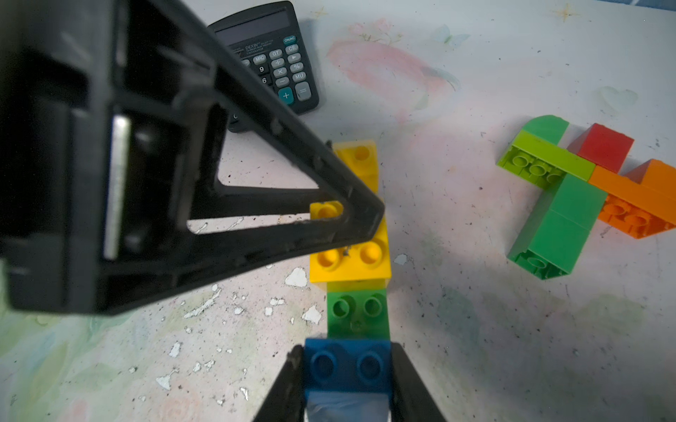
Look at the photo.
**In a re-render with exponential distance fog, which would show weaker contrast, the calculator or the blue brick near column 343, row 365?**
The calculator

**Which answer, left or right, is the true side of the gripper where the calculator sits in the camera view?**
Left

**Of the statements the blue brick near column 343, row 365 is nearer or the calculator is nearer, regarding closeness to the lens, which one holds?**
The blue brick is nearer

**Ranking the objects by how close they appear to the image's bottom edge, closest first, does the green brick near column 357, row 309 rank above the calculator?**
Yes

